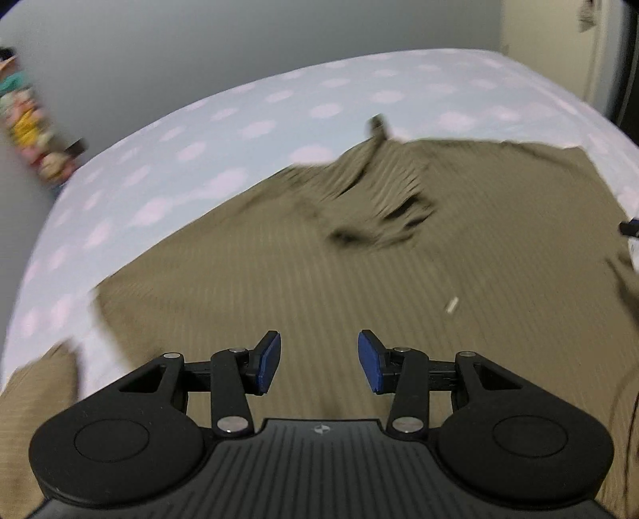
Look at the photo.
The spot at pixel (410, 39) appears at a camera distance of 106.9 centimeters.
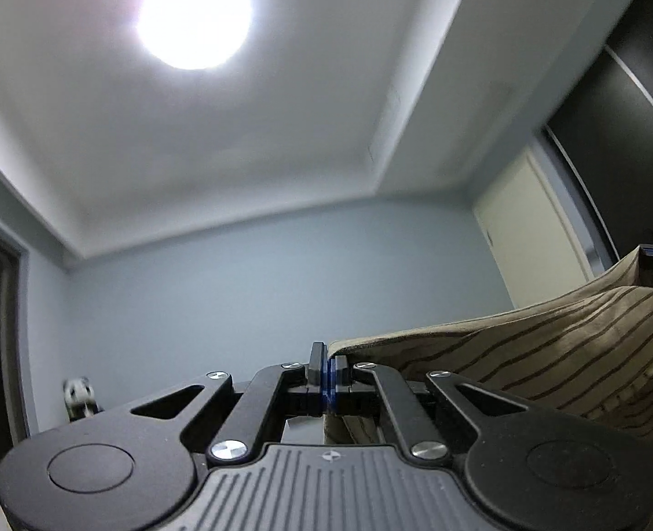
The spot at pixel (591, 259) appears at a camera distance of 165.4 centimeters.
